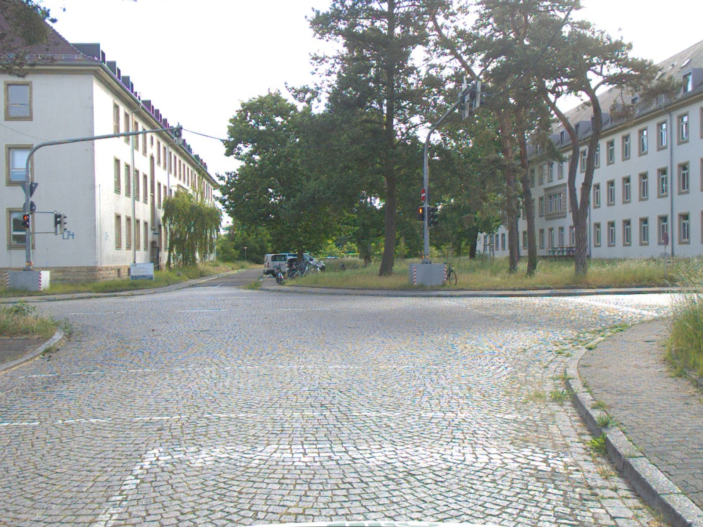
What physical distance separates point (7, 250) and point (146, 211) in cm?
1544

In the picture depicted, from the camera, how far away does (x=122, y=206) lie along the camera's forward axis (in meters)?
47.1

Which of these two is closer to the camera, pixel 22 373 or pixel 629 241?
pixel 22 373

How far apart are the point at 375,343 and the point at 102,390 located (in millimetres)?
5272

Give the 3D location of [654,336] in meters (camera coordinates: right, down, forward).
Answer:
(5.45, 1.26, 12.83)

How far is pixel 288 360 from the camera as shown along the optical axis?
10.4 m

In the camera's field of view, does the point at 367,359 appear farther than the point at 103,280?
No

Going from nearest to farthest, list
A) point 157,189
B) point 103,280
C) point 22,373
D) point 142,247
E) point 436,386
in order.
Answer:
point 436,386 < point 22,373 < point 103,280 < point 142,247 < point 157,189

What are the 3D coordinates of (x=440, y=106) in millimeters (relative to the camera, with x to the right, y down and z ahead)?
(3850, -6512, 30870)

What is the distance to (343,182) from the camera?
3429 centimetres

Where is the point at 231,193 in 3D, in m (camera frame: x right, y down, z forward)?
(-8.44, -4.67, 49.69)

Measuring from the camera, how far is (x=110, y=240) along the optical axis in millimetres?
43924

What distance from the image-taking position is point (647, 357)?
10.1 metres

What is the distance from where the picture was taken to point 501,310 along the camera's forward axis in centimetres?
1969

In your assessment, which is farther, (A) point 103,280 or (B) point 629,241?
(B) point 629,241

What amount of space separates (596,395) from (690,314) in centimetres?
352

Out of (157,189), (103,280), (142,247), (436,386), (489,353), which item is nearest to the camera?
(436,386)

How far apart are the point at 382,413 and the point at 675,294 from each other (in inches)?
204

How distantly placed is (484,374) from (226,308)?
43.2ft

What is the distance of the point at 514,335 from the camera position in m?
13.6

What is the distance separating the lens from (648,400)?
716 cm

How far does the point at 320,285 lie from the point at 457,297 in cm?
952

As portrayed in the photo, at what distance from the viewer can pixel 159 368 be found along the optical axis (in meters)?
9.91
